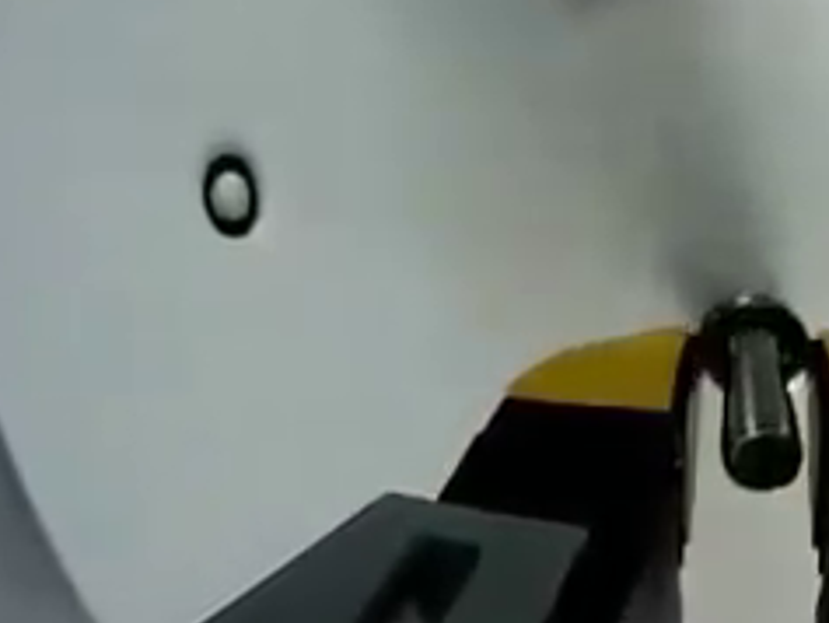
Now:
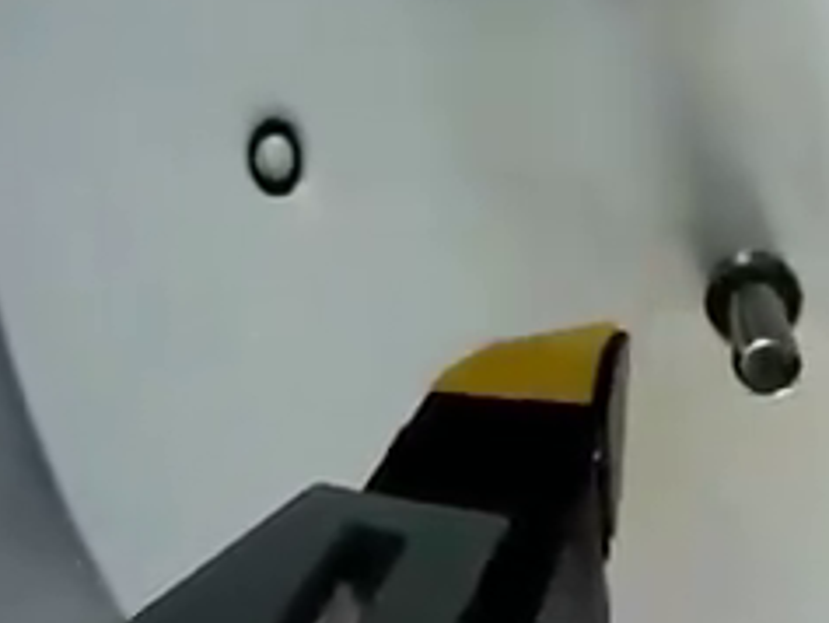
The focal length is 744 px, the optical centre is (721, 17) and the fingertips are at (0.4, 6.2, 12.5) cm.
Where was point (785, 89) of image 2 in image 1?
[777, 102]
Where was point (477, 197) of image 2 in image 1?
[445, 233]
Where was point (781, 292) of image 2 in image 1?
[783, 339]
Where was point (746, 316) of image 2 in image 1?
[744, 370]
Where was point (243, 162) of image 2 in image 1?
[200, 200]
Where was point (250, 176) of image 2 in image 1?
[206, 216]
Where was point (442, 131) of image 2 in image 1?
[405, 162]
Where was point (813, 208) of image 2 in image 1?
[812, 231]
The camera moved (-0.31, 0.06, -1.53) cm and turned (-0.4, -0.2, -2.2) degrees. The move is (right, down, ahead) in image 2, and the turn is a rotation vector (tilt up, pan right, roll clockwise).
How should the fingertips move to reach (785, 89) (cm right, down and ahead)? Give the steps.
In image 1: (777, 102)
Lens distortion: too large to triangulate
Depth ~ 16.2 cm
Right of the camera = (x - centre x) * depth / focal length = (785 - 721) * 16.2 / 744 = 1.4 cm
Down from the camera = (y - centre y) * depth / focal length = (89 - 17) * 16.2 / 744 = 1.6 cm
From the fingertips = (right, down, depth) - fingertips = (1.4, 1.6, 16.2) - (0.4, 6.2, 12.5) = (1.0, -4.6, 3.7) cm
Between the fingers? no
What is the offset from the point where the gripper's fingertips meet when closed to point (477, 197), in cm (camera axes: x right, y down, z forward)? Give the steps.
In image 1: (445, 233)
Lens distortion: too large to triangulate
Depth ~ 15.8 cm
Right of the camera ~ -5.5 cm
Down from the camera ~ 4.1 cm
From the fingertips = (right, down, depth) - fingertips = (-5.5, 4.1, 15.8) - (0.4, 6.2, 12.5) = (-5.9, -2.1, 3.3) cm
Between the fingers? no
